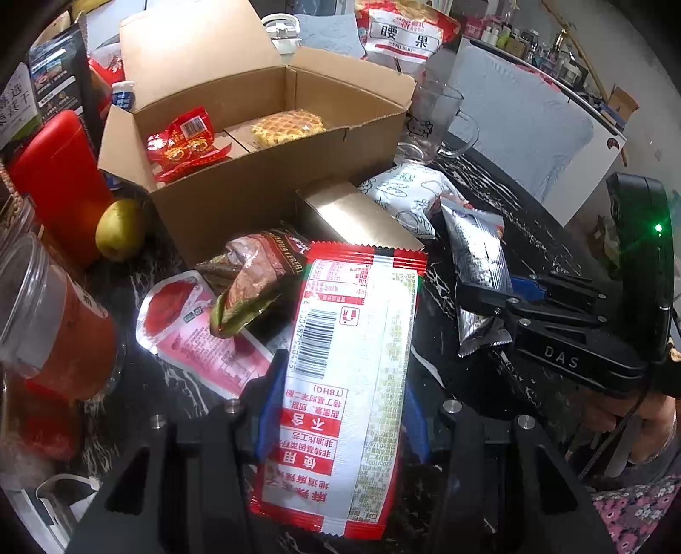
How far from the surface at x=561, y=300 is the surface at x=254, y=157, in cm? My estimate is 23.6 cm.
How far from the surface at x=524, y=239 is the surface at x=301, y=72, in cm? My estimate is 37.0 cm.
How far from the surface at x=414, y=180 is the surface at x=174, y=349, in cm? My estimate is 23.5 cm.
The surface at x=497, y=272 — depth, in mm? Close to 161 mm.
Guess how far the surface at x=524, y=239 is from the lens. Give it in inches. Its depth is about 10.3 in.
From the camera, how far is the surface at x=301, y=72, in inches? About 10.7 in from the camera.
